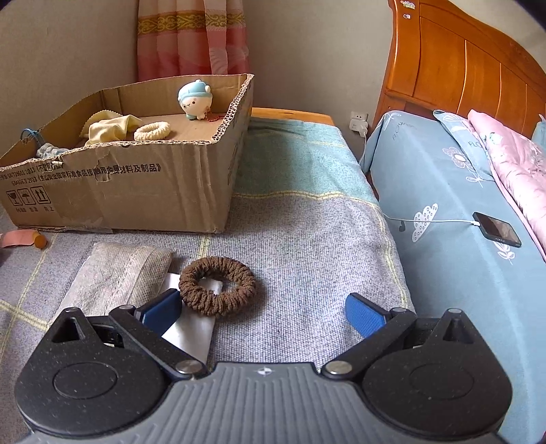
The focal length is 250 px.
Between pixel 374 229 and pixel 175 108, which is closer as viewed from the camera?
pixel 374 229

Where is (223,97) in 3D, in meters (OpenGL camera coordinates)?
(-0.060, 0.200, -0.329)

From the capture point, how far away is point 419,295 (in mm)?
549

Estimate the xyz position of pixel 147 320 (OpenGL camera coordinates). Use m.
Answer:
(-0.048, -0.035, -0.091)

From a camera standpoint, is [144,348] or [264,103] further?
[264,103]

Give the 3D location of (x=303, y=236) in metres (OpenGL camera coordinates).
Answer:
(0.029, -0.001, -0.192)

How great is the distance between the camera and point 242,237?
0.190m

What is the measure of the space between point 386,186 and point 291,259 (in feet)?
2.638

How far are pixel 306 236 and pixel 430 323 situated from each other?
124 millimetres

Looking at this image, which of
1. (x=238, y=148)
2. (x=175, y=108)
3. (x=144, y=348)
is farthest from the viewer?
(x=175, y=108)

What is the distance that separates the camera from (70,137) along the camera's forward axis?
258mm

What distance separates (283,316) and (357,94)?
119.6 centimetres

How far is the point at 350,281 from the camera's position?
6.45 inches

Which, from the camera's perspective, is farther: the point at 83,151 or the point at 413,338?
the point at 83,151

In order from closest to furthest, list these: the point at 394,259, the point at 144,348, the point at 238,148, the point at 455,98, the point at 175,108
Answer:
the point at 144,348
the point at 394,259
the point at 238,148
the point at 175,108
the point at 455,98

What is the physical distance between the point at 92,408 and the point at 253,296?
11.7cm

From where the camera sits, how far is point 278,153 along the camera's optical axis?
0.921ft

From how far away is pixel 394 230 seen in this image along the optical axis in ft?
2.433

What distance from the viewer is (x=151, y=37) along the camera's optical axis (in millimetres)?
553

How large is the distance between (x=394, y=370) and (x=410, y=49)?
113.0cm

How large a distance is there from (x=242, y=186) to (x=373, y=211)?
125 millimetres

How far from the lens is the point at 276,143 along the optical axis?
296 millimetres

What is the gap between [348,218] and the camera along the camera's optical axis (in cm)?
20.5
